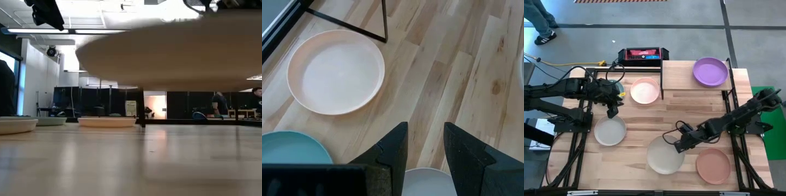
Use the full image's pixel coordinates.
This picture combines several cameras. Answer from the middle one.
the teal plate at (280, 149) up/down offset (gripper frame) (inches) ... down: 5.3
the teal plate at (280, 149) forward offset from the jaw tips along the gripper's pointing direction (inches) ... 6.4
